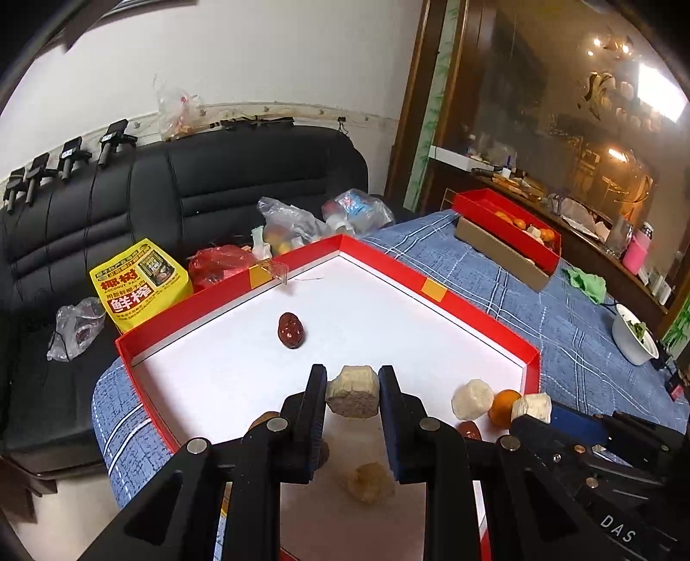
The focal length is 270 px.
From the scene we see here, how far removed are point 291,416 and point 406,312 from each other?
19.3 centimetres

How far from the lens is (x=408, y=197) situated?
141.0cm

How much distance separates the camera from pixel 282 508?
11.0 cm

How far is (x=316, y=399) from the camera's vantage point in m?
0.095

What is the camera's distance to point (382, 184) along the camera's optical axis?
154.8cm

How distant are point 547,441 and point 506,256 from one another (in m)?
0.385

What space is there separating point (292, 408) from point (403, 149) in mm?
1442

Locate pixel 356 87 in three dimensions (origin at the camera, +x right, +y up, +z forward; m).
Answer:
(0.051, 1.185, 1.079)

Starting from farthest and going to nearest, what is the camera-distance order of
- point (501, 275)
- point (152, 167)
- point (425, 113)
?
point (425, 113), point (152, 167), point (501, 275)

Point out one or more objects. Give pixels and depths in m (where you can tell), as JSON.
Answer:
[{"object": "big red tray", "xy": [436, 290], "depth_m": 0.269}, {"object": "yellow packet", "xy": [138, 283], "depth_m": 0.523}, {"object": "red date", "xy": [289, 330], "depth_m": 0.191}, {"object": "black sofa", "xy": [173, 194], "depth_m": 0.717}, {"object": "white bowl", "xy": [630, 338]}, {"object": "pale sugarcane chunk", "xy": [353, 391], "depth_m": 0.107}]

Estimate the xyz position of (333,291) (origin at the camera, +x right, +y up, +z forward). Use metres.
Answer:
(-0.013, 0.015, 0.261)

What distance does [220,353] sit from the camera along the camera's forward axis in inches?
6.93

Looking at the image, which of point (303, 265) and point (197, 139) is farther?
point (197, 139)

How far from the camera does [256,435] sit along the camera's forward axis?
0.072m

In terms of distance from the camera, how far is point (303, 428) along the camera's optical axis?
7.9cm

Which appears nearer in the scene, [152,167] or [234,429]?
[234,429]

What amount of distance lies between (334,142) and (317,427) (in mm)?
1228

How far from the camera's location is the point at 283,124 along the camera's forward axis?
0.947 metres
